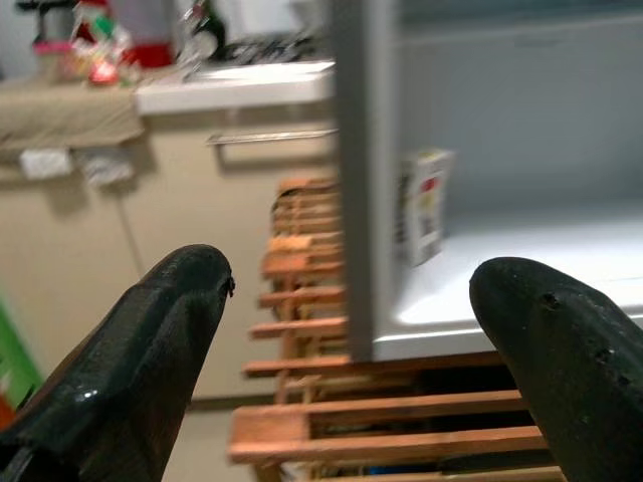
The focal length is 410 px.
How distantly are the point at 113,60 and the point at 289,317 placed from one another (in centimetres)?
51.9

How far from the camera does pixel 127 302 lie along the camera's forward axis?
6.9 cm

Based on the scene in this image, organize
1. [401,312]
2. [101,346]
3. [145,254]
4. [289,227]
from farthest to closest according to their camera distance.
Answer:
[145,254]
[289,227]
[401,312]
[101,346]

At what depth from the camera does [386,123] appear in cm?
22.5

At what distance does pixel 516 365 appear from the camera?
0.285ft

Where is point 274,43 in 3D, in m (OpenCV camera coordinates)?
(-0.101, -0.417, 0.879)

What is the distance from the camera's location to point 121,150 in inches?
25.56

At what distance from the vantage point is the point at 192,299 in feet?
0.26

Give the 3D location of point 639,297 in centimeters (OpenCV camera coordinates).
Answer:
(23.3, 4.5, 29.7)

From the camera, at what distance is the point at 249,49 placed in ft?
2.82

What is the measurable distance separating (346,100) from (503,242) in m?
0.23

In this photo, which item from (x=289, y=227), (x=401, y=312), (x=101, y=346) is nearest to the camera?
(x=101, y=346)

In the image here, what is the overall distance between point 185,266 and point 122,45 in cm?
70.9

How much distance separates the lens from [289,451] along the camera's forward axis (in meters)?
0.25

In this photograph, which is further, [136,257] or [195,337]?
[136,257]

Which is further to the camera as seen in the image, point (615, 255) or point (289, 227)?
point (289, 227)

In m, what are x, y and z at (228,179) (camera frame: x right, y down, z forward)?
(-0.157, -0.096, 0.687)

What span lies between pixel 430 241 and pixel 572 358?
0.29 m

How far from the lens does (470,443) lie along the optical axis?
252 mm

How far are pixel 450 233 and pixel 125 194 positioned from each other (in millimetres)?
561

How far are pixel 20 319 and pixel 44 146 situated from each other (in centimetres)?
42.4

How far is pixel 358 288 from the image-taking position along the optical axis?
0.898ft

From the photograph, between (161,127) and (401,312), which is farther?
(161,127)
